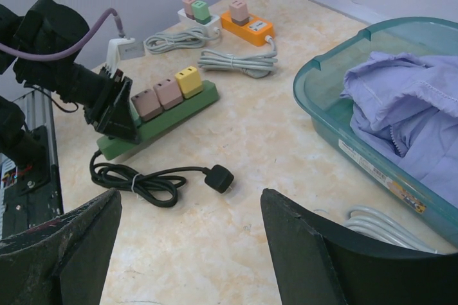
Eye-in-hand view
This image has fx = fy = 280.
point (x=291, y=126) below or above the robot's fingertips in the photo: Above.
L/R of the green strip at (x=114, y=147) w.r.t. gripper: Left.
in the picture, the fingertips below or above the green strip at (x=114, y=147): Below.
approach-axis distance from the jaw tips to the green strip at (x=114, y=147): 24.9 centimetres.
